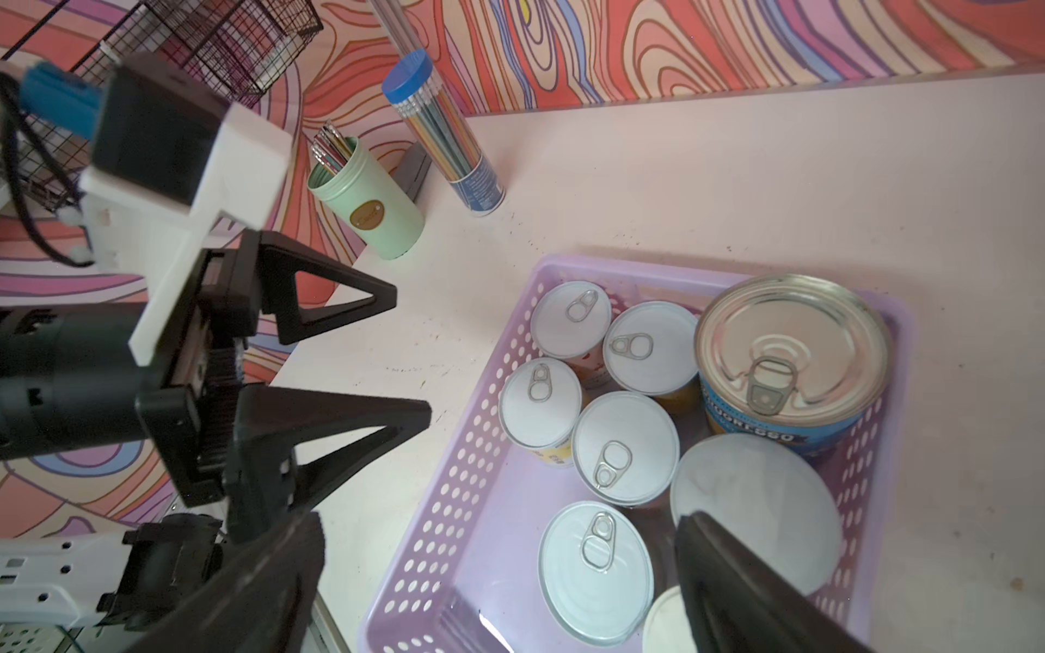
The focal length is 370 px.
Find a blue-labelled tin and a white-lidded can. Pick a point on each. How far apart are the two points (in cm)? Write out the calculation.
Blue-labelled tin: pixel (792, 345), depth ≈ 20.3 cm
White-lidded can: pixel (593, 559), depth ≈ 24.4 cm
Difference in the image plane ≈ 16.9 cm
Depth difference = 24.4 − 20.3 = 4.1 cm
Total distance = √(difference in the image plane² + depth difference²) = √(16.9² + 4.1²) = 17.4 cm
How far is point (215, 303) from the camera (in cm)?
16.6
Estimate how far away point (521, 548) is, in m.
0.327
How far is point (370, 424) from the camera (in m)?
0.167
